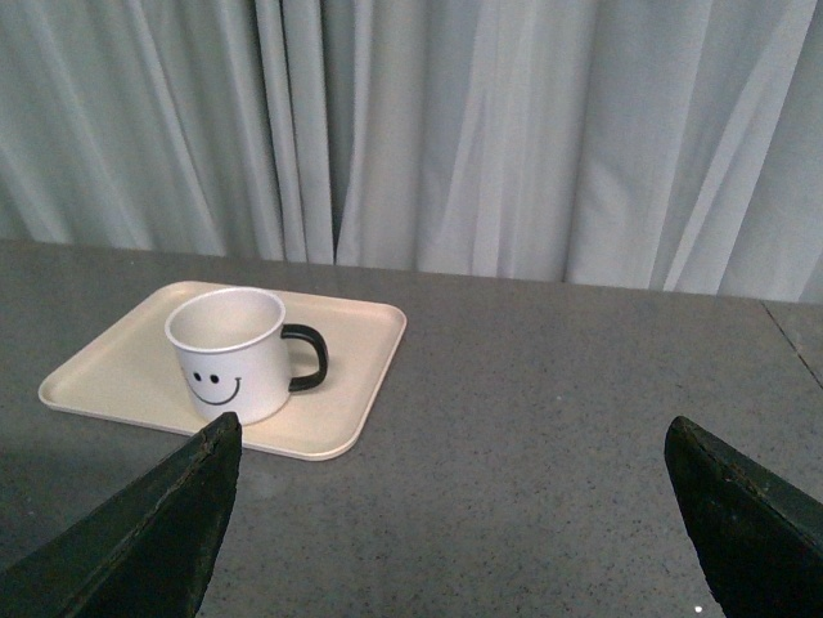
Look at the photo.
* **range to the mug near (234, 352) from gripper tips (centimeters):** 31.7
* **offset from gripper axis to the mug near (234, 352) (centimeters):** 14.2 left, then 14.7 down
